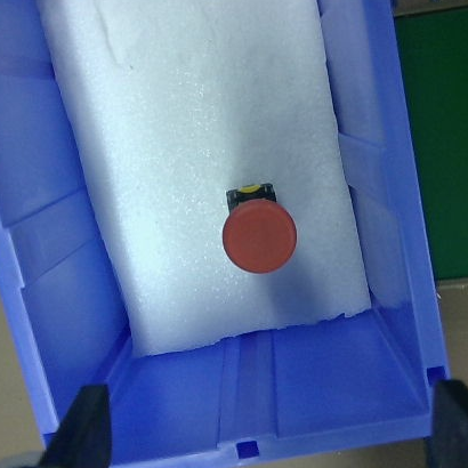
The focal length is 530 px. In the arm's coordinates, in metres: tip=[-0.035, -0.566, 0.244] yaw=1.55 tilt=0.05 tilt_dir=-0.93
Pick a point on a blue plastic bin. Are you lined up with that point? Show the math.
Blue plastic bin: pixel (251, 397)
Where the gripper would land: (258, 251)
Error right in the image: about -0.006 m
Error up in the image: about -0.067 m
Image right, in the arm's axes = (cos(yaw), sin(yaw)) = (cos(1.55), sin(1.55)) = (0.021, 1.000)
Image up, in the arm's axes = (-sin(yaw), cos(yaw)) = (-1.000, 0.021)
Move = error right * image right + error up * image up = -0.006 * (0.021, 1.000) + (-0.067) * (-1.000, 0.021) = (0.067, -0.007) m
New position = tip + move = (-0.035, -0.566) + (0.067, -0.007) = (0.032, -0.573) m
Distance to move = sqrt(0.067^2 + (-0.007)^2) = 0.067 m
Lined up (within 0.02 m)? 0.067 >= 0.02, so no
